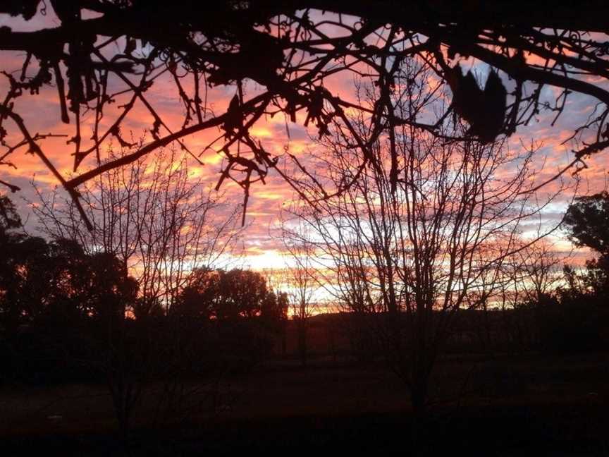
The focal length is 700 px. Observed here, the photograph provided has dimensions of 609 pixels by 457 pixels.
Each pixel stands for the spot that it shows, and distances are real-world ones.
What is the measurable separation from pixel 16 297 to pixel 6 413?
371 inches

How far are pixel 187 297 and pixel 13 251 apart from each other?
2831 millimetres

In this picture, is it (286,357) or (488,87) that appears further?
(286,357)

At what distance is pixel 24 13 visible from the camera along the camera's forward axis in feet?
5.36

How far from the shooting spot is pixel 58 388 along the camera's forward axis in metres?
16.3

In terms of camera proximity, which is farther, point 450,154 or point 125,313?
point 125,313

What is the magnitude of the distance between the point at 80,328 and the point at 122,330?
0.66 meters

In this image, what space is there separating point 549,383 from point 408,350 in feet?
51.0

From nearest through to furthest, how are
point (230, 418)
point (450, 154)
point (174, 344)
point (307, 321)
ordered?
point (450, 154) < point (174, 344) < point (230, 418) < point (307, 321)

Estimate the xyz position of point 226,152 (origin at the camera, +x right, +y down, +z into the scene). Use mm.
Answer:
(-186, -181, 1674)

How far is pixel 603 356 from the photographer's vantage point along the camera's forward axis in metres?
34.4

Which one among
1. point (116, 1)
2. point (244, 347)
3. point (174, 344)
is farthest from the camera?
point (244, 347)

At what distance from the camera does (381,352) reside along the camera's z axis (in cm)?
1055

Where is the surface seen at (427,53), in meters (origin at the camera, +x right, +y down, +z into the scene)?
(0.32, -0.46, 1.83)

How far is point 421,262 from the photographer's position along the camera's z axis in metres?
9.27

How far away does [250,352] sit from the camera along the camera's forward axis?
3036cm

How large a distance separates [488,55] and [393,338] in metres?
8.48

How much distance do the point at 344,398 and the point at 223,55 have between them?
22212 millimetres

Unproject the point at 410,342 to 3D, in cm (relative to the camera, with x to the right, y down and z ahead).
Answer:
(150, 160, 988)

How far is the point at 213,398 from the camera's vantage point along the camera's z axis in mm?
10867

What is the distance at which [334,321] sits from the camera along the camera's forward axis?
15031 millimetres

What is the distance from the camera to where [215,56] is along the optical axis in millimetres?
1673

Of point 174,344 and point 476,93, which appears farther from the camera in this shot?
point 174,344
